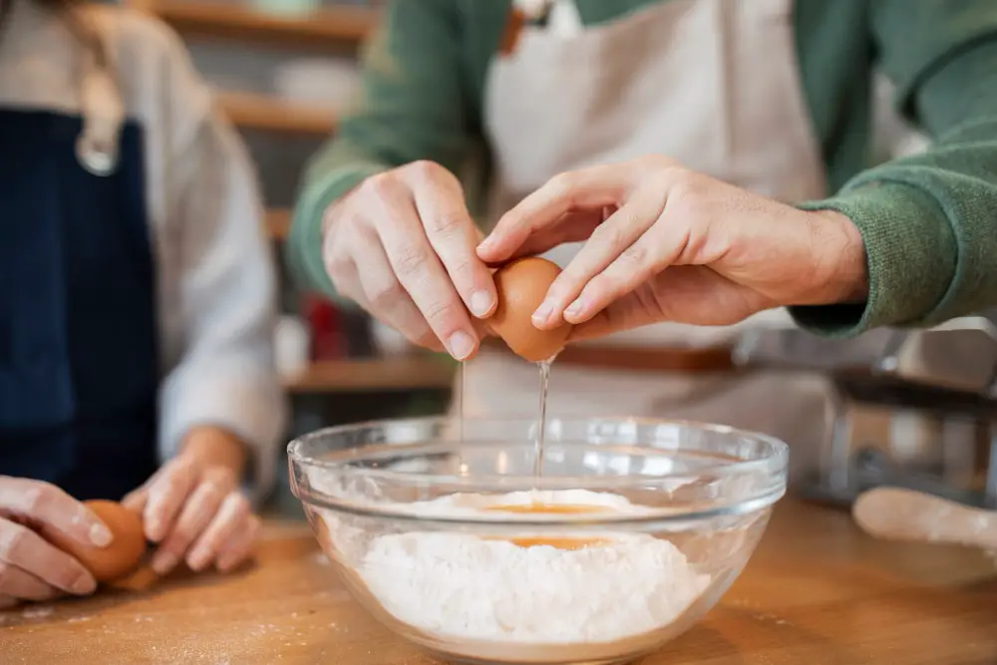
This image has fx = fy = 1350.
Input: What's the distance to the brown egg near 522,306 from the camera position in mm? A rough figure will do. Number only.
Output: 671
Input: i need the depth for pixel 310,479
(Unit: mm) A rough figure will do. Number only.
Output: 621
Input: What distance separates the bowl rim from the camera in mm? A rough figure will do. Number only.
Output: 575
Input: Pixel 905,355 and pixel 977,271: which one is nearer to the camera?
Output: pixel 977,271
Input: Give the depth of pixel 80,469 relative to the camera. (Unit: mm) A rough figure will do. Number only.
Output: 938
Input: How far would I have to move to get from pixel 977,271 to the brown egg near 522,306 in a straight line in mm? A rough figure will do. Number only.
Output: 237
